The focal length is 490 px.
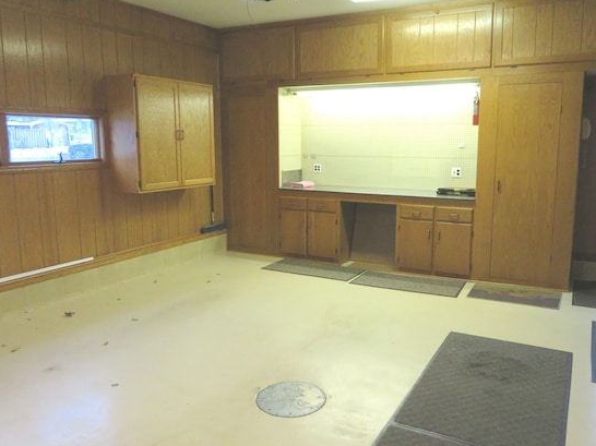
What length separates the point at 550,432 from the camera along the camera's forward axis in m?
2.43

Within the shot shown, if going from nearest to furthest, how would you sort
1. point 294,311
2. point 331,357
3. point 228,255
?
1. point 331,357
2. point 294,311
3. point 228,255

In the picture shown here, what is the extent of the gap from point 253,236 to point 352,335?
2849 millimetres

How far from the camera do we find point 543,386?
2881 mm

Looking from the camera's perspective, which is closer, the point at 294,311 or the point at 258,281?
the point at 294,311

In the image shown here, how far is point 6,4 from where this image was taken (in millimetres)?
4059

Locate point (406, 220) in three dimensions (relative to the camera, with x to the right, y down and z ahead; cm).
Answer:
(117, -2, 522)

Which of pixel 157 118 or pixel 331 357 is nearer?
pixel 331 357

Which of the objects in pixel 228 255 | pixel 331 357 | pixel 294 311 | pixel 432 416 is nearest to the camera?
pixel 432 416

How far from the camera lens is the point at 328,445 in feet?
7.85

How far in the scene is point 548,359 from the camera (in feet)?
10.6

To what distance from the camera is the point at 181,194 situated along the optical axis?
19.3 feet

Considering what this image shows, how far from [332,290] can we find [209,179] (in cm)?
202

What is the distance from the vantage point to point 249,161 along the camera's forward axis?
20.3 ft

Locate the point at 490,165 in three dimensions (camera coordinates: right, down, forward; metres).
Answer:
(1.91, -0.57, 4.76)

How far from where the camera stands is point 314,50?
5553mm

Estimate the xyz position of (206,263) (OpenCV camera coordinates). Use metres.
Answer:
(-1.09, 0.48, 5.93)

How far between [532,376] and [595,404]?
38 cm

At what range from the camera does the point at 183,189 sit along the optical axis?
5829 millimetres

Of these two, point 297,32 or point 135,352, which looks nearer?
point 135,352

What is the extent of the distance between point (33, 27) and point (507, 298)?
4.82 meters

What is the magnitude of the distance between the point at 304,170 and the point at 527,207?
2.84 m

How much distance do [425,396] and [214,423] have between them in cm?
118
